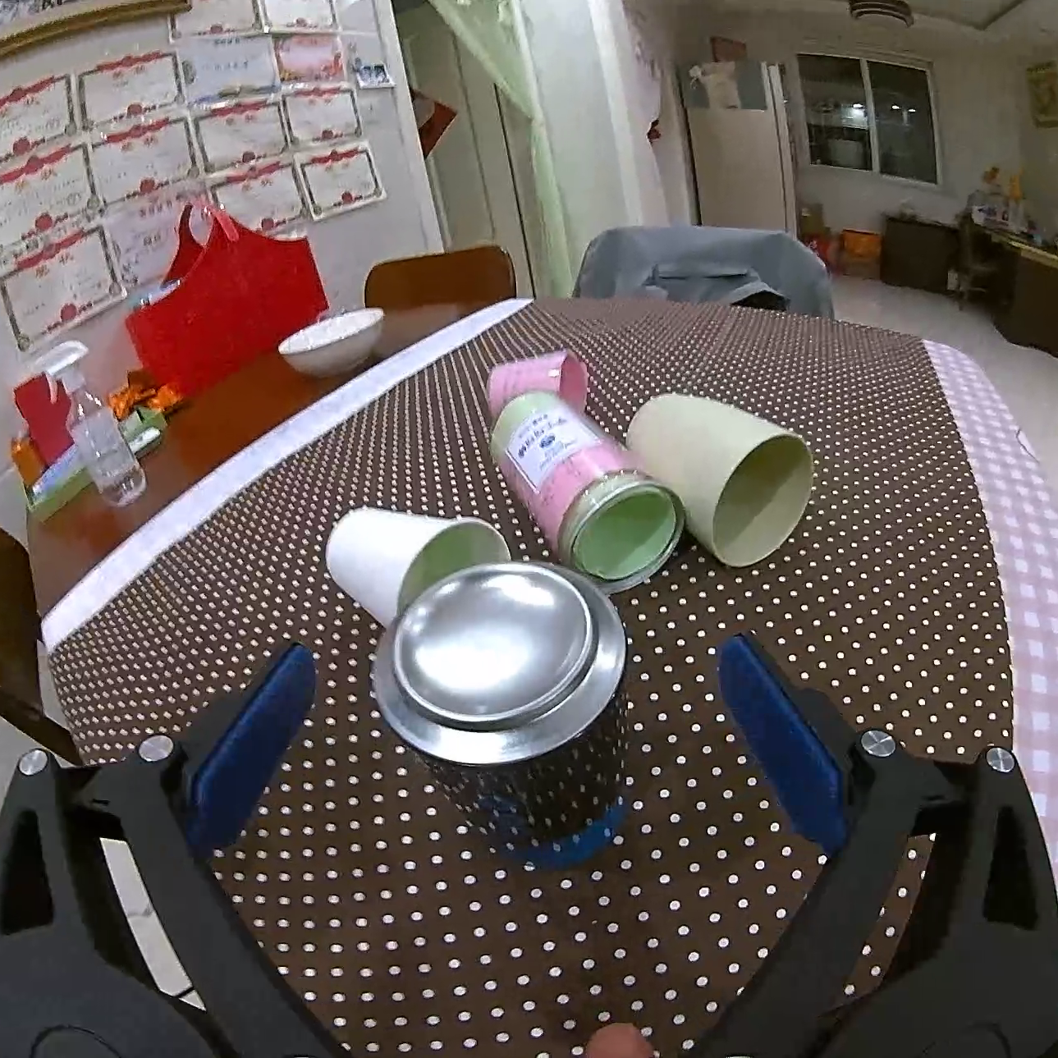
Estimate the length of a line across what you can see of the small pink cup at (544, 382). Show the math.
Real size ≈ 8.5 cm
Edges: (488, 388), (587, 379)
Apparent size = √((587 − 488)² + (388 − 379)²) = 99 px
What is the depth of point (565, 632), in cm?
11.6
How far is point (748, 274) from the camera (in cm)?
78.0
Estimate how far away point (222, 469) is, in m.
0.479
